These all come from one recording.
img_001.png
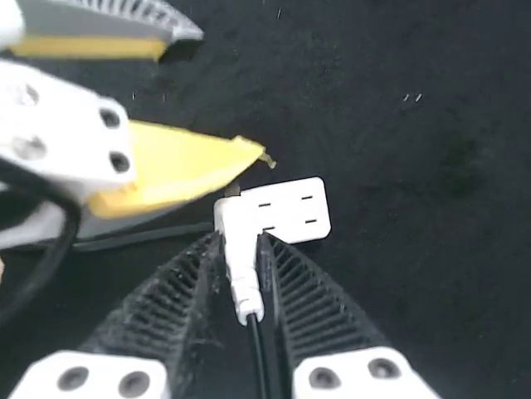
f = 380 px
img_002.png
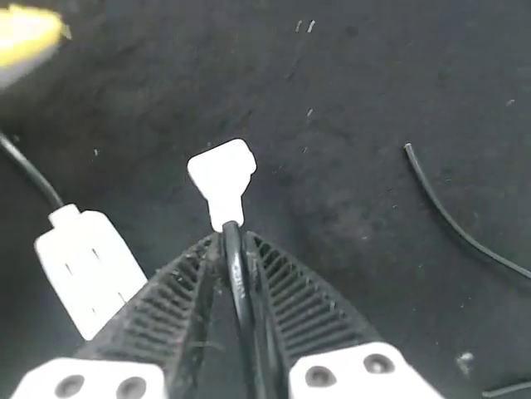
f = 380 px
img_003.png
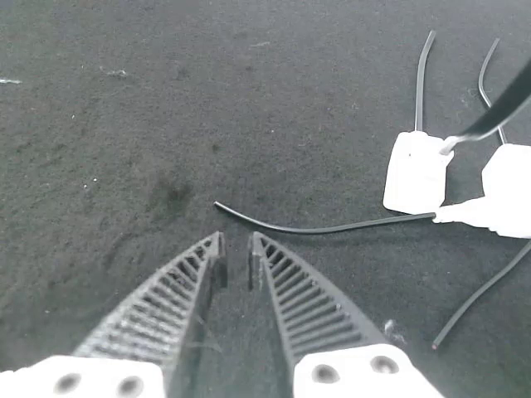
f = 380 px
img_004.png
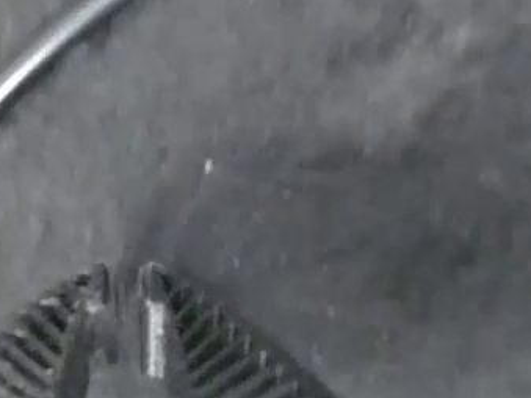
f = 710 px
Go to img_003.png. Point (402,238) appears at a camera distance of 8 in.
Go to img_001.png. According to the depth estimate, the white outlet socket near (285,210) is 7 in from the camera.
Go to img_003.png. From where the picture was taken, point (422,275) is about 8 in away.
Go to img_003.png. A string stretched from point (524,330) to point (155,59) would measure 12 in.
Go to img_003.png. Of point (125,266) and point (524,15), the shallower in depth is point (125,266).
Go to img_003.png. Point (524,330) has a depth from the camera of 7 in.
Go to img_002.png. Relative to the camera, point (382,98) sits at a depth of 8 in.
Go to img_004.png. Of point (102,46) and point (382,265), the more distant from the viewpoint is point (382,265).
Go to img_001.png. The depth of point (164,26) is 5 in.
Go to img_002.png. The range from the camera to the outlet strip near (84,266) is 6 in.
